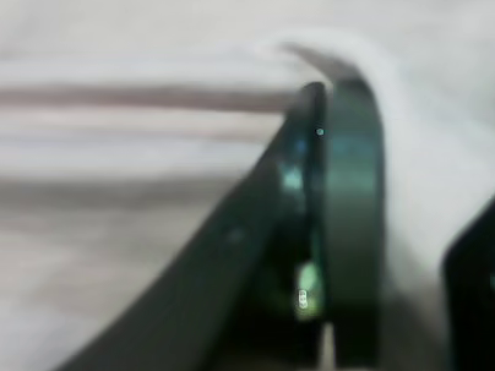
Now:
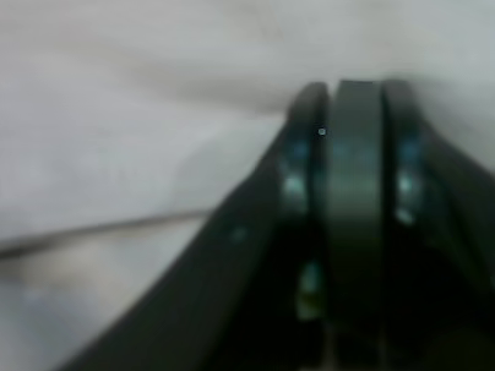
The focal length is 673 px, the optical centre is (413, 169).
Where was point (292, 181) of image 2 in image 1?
on the gripper
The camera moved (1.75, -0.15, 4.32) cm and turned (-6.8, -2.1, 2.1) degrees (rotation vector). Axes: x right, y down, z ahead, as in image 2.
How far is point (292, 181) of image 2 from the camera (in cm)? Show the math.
In image 1: it moves with the camera, so can't triangulate
Depth ≈ 9.3 cm
